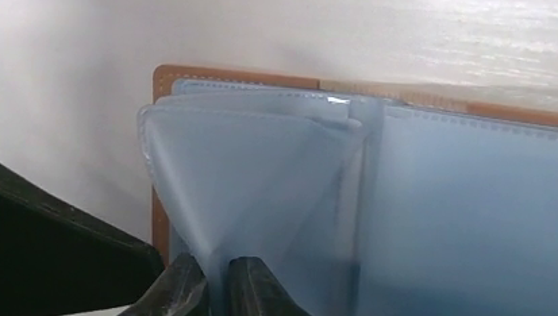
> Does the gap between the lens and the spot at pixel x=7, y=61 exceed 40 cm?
no
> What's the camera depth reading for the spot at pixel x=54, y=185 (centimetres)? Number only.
24.5
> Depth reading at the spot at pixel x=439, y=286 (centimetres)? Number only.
13.7
